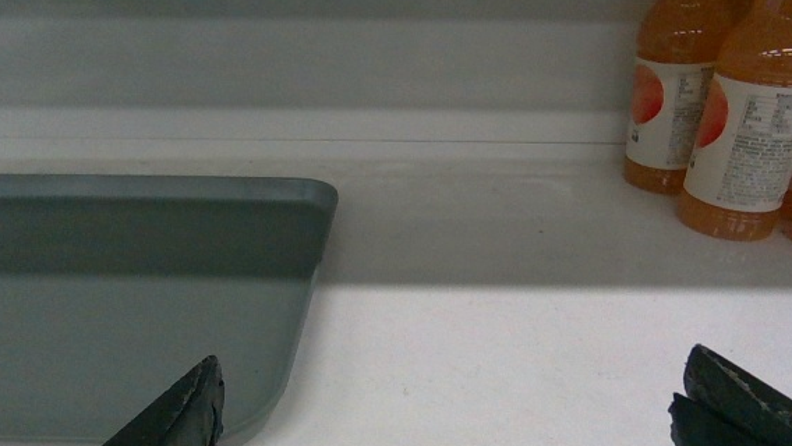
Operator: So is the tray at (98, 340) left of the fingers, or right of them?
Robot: left
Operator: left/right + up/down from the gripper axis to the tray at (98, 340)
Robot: 7 inches to the left; 5 inches down
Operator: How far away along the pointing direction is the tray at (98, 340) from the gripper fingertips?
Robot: ~6 inches
